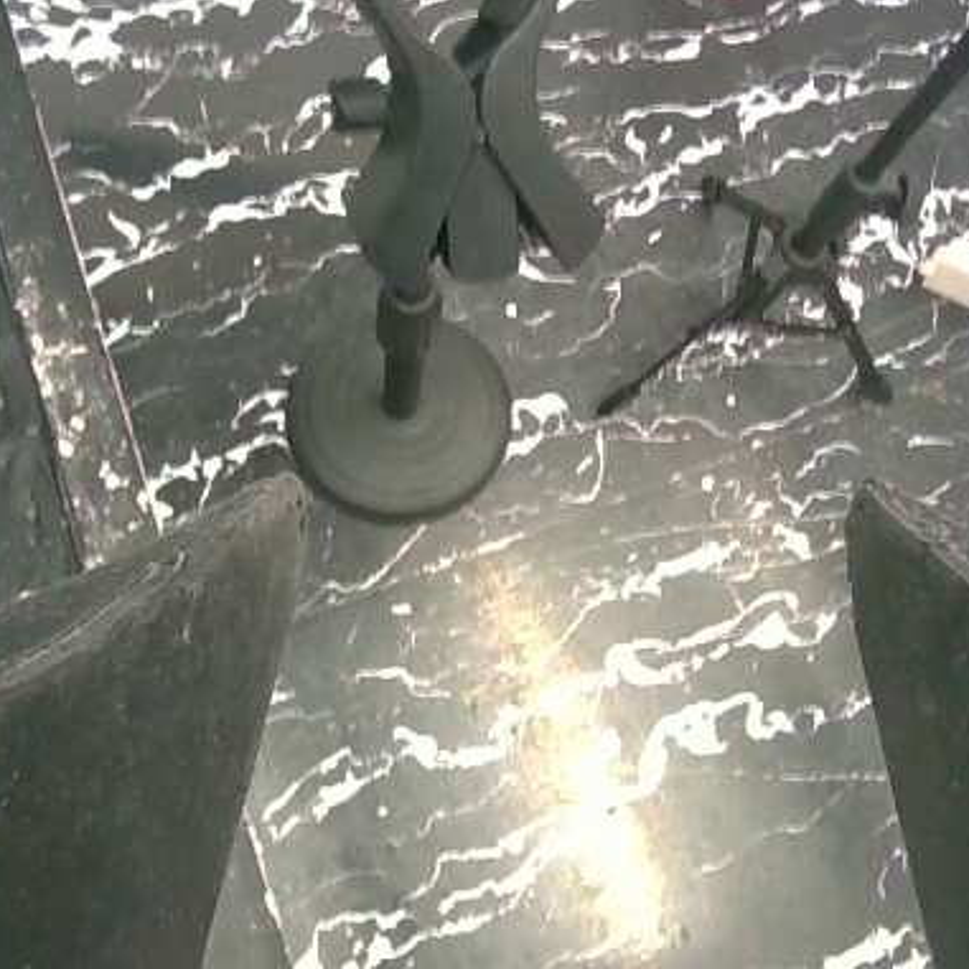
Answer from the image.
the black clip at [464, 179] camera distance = 210 mm
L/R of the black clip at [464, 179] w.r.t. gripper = left
